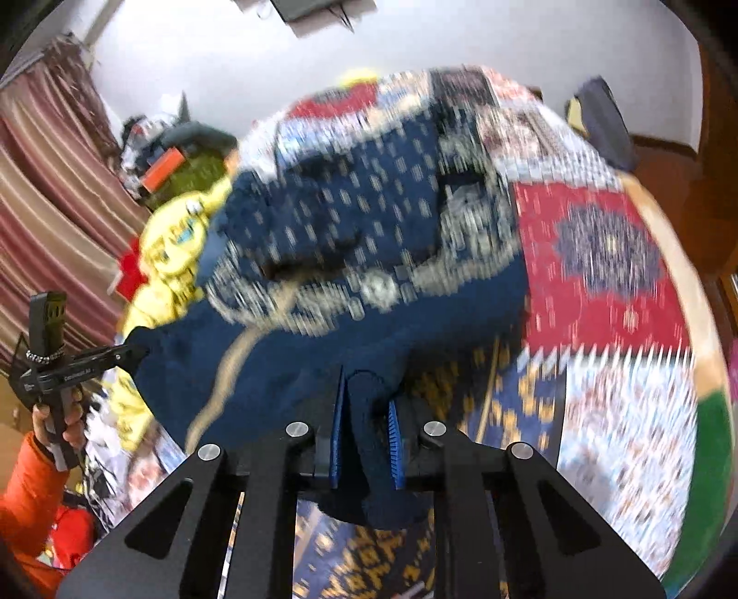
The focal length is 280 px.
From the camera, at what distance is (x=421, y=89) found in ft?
1.424

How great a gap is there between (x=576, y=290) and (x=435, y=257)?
0.121m

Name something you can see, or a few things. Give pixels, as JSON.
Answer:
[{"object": "patchwork quilt", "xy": [604, 257]}]

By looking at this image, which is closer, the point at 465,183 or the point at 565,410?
the point at 565,410

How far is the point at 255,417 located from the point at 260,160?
577 mm

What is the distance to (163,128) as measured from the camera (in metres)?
1.086

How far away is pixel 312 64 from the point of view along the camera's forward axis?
3.222 feet

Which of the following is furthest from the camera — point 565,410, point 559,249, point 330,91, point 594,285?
point 330,91

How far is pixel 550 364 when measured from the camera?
0.476 ft

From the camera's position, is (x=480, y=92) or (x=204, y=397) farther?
(x=480, y=92)

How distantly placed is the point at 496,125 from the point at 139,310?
76.5 cm

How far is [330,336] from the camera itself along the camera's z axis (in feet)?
0.685

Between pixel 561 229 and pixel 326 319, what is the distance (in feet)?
0.727

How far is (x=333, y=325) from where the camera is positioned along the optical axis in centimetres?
21.9

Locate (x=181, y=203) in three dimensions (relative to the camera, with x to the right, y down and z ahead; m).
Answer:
(-0.413, -0.236, 0.530)

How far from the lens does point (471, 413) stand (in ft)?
0.485

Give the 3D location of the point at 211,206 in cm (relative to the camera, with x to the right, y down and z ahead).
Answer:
(-33.3, -22.1, 54.1)

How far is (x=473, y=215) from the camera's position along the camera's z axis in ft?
0.782
